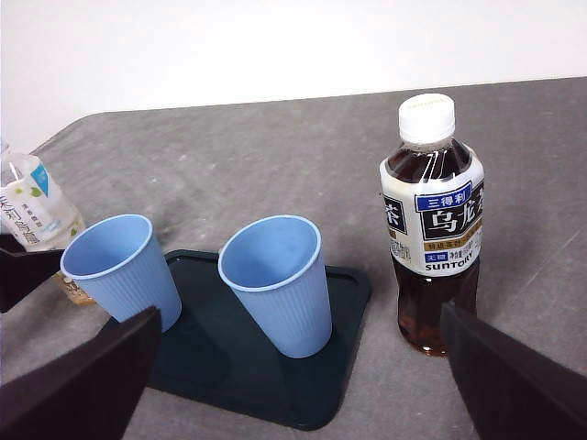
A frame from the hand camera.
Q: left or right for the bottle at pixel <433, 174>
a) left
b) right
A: b) right
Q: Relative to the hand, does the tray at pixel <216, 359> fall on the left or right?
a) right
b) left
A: b) left
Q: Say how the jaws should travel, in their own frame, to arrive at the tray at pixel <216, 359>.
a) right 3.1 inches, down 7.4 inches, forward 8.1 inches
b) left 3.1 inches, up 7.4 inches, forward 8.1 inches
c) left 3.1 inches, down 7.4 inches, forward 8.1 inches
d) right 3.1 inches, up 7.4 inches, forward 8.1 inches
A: c) left 3.1 inches, down 7.4 inches, forward 8.1 inches
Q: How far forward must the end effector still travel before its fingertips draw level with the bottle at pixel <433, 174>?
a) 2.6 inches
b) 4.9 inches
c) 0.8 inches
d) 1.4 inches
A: b) 4.9 inches
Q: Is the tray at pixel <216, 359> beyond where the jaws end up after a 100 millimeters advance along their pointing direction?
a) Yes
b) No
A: a) Yes
